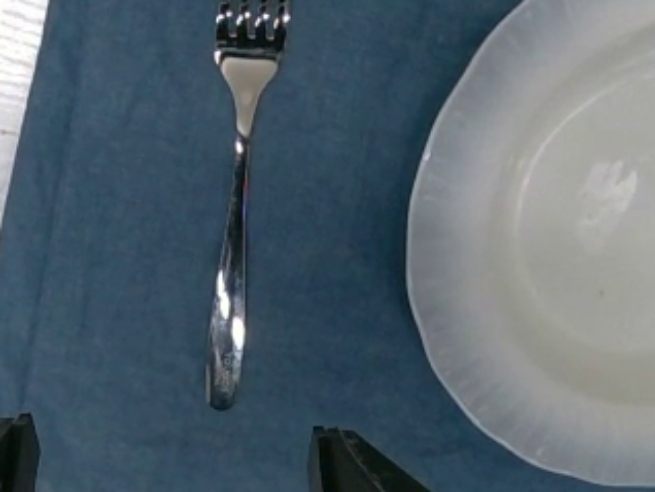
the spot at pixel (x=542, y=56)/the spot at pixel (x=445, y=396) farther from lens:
the spot at pixel (x=445, y=396)
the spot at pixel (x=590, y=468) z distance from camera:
330 millimetres
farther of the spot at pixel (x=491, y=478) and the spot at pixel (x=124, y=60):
the spot at pixel (x=491, y=478)
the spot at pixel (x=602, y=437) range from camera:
332 millimetres
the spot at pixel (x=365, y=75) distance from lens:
319 millimetres
